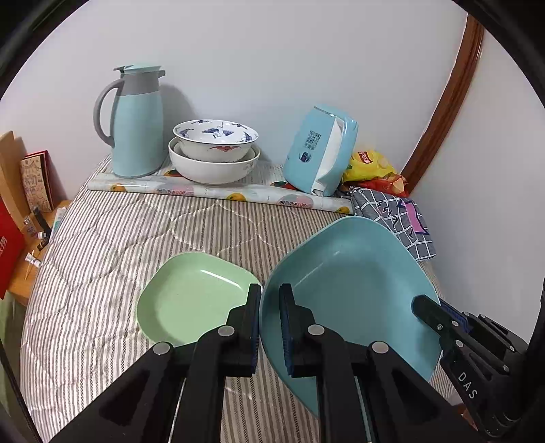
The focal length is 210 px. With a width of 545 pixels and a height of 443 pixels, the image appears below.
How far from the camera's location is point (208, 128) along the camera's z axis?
1.437ft

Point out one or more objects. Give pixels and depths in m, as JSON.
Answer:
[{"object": "striped quilt", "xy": [102, 259], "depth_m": 0.247}, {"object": "green plate", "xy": [194, 296], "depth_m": 0.253}, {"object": "teal plate", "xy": [354, 290], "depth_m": 0.146}]

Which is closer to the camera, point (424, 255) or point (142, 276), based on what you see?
point (142, 276)

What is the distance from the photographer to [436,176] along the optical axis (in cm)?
53.6

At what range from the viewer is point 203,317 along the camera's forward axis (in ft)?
0.788

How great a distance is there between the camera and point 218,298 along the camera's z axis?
261 mm

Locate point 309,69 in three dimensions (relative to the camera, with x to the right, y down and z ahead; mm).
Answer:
(98, -406, 379)

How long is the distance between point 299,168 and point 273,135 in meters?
0.139

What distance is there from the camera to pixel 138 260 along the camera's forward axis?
10.58 inches

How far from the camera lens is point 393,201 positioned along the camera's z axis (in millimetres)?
458

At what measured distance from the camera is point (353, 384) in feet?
0.160

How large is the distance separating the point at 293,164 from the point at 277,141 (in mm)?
112

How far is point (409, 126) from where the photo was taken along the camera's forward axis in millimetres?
510

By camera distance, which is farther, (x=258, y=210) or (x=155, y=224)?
(x=258, y=210)

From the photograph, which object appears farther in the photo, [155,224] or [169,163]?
[169,163]

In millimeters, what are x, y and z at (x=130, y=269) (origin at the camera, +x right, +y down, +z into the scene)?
(-203, 47, 256)

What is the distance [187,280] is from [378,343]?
0.818 feet

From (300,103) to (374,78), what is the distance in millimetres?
236
